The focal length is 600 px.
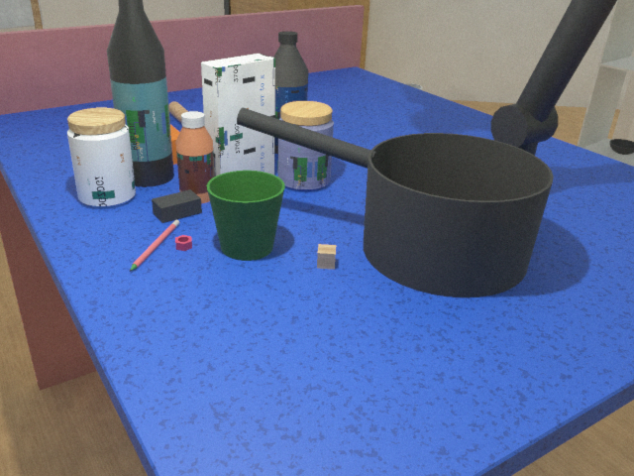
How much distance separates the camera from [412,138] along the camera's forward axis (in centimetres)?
75.8

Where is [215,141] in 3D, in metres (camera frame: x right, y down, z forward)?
(-0.140, -0.133, 0.821)

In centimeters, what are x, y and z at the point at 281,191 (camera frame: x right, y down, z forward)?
(-4.0, -5.2, 67.3)

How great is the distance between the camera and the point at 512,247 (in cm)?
63.3

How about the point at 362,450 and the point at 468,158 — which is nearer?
the point at 362,450

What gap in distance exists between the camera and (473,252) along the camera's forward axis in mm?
621

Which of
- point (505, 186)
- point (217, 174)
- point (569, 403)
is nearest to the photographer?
point (569, 403)

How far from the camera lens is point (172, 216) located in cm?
77.1

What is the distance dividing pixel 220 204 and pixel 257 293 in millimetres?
105

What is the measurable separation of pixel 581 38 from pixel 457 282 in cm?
33.6

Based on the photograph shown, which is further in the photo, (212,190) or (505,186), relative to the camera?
(505,186)

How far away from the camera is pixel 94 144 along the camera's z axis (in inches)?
29.44

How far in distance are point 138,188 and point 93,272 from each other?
0.731 feet

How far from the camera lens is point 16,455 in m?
1.26

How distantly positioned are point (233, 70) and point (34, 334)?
0.90 meters

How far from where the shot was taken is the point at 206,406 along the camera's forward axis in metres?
0.49

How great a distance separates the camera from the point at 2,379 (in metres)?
1.45
